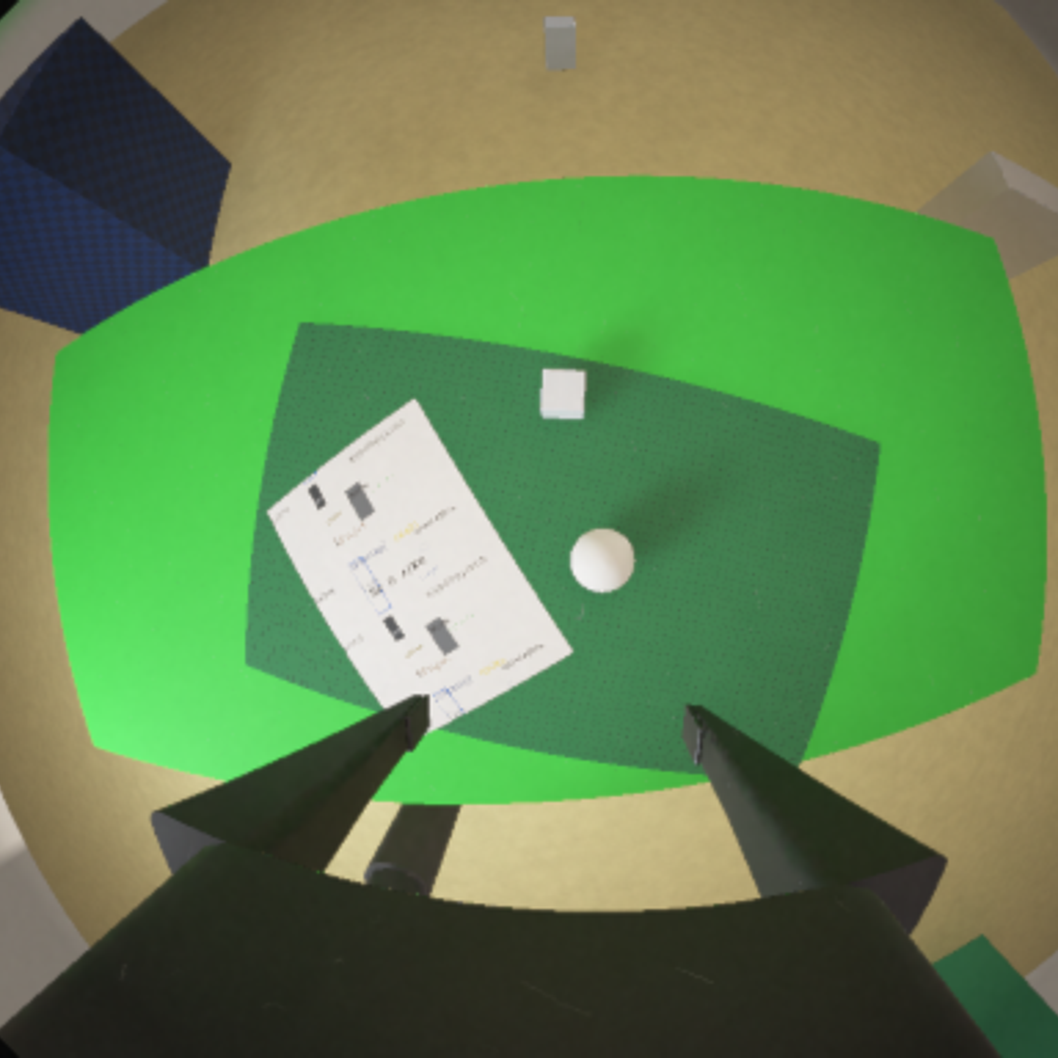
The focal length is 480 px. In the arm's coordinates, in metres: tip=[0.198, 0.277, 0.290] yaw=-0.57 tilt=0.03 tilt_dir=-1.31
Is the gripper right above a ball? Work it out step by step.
Ball: at (602, 560)
Where the gripper would land: (563, 582)
Offset right in the image ≈ 0.032 m
Offset up in the image ≈ 0.028 m
Image right, in the arm's axes = (cos(yaw), sin(yaw)) = (cos(-0.57), sin(-0.57)) = (0.842, -0.540)
Image up, in the arm's axes = (-sin(yaw), cos(yaw)) = (0.540, 0.842)
Move = offset right * image right + offset up * image up = 0.032 * (0.842, -0.540) + 0.028 * (0.540, 0.842) = (0.042, 0.006) m
Goal = tip + move = (0.198, 0.277) + (0.042, 0.006) = (0.240, 0.283) m
Distance to move = sqrt(0.042^2 + 0.006^2) = 0.042 m
Lined up (within 0.02 m)? 0.042 >= 0.02, so no
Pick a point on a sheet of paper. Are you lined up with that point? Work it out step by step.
Sheet of paper: at (414, 571)
Where the gripper would land: (563, 582)
Offset right in the image ≈ -0.148 m
Offset up in the image ≈ 0.005 m
Image right, in the arm's axes = (cos(yaw), sin(yaw)) = (cos(-0.57), sin(-0.57)) = (0.842, -0.540)
Image up, in the arm's axes = (-sin(yaw), cos(yaw)) = (0.540, 0.842)
Move = offset right * image right + offset up * image up = -0.148 * (0.842, -0.540) + 0.005 * (0.540, 0.842) = (-0.122, 0.084) m
Goal = tip + move = (0.198, 0.277) + (-0.122, 0.084) = (0.076, 0.361) m
Distance to move = sqrt((-0.122)^2 + 0.084^2) = 0.148 m
Lined up (within 0.02 m)? 0.148 >= 0.02, so no
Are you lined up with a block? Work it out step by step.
Block: at (563, 395)
Where the gripper would land: (563, 582)
Offset right in the image ≈ -0.004 m
Offset up in the image ≈ 0.171 m
Image right, in the arm's axes = (cos(yaw), sin(yaw)) = (cos(-0.57), sin(-0.57)) = (0.842, -0.540)
Image up, in the arm's axes = (-sin(yaw), cos(yaw)) = (0.540, 0.842)
Move = offset right * image right + offset up * image up = -0.004 * (0.842, -0.540) + 0.171 * (0.540, 0.842) = (0.089, 0.146) m
Goal = tip + move = (0.198, 0.277) + (0.089, 0.146) = (0.287, 0.423) m
Distance to move = sqrt(0.089^2 + 0.146^2) = 0.171 m
Lined up (within 0.02 m)? 0.171 >= 0.02, so no
